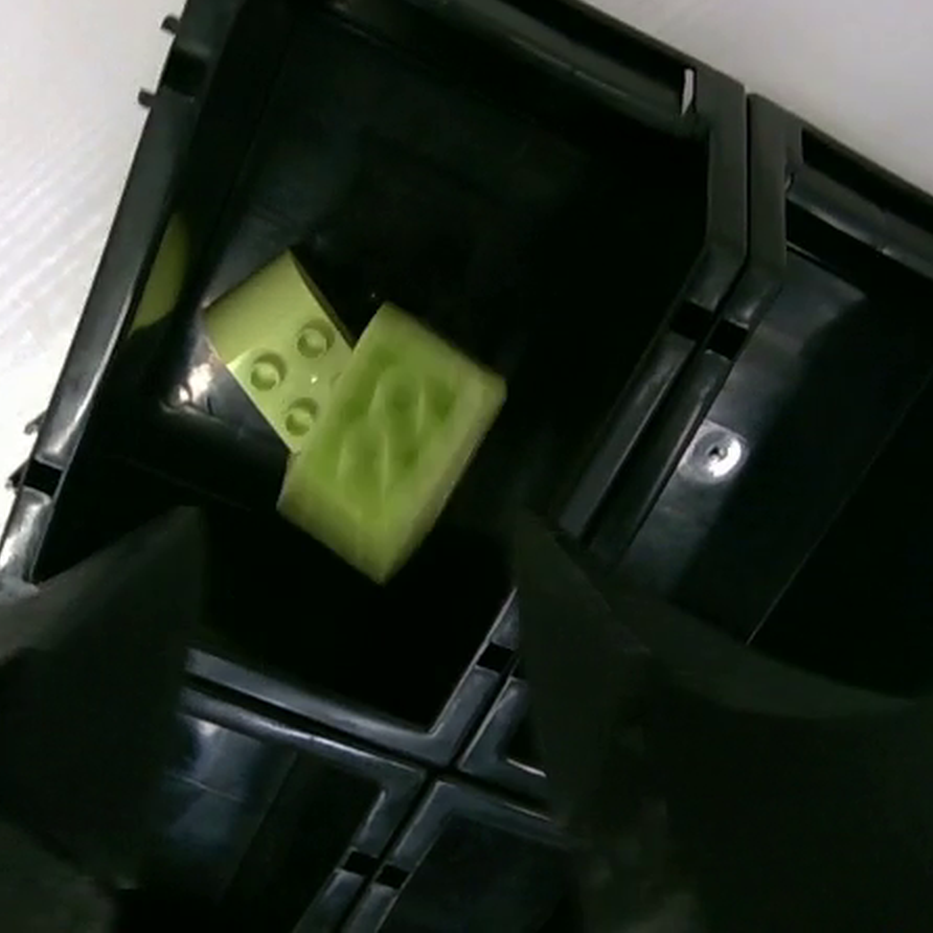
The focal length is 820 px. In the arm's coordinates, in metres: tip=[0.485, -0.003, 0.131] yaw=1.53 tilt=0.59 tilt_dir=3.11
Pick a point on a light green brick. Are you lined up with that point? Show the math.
Light green brick: pixel (375, 473)
Going straight down, the gripper lands at: (366, 435)
Error right in the image: about 0.002 m
Error up in the image: about -0.010 m
Image right, in the arm's axes = (cos(yaw), sin(yaw)) = (cos(1.53), sin(1.53)) = (0.041, 0.999)
Image up, in the arm's axes = (-sin(yaw), cos(yaw)) = (-0.999, 0.041)
Move = error right * image right + error up * image up = 0.002 * (0.041, 0.999) + (-0.010) * (-0.999, 0.041) = (0.010, 0.002) m
Goal = tip + move = (0.485, -0.003) + (0.010, 0.002) = (0.495, -0.001) m
Distance to move = sqrt(0.010^2 + 0.002^2) = 0.010 m
Lined up (within 0.02 m)? 0.010 < 0.02, so yes
